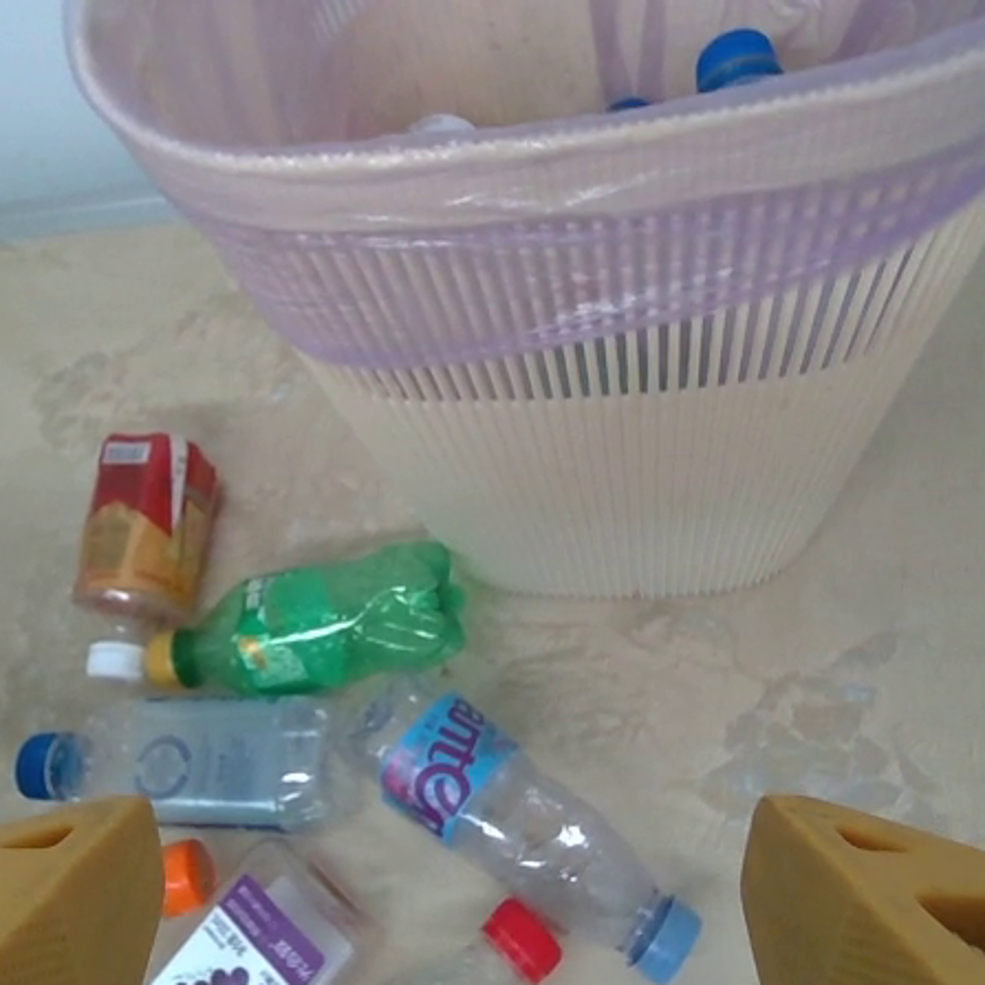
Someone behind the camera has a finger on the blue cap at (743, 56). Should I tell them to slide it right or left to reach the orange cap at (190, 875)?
left
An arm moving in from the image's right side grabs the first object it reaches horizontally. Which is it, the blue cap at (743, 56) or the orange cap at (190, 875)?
the blue cap
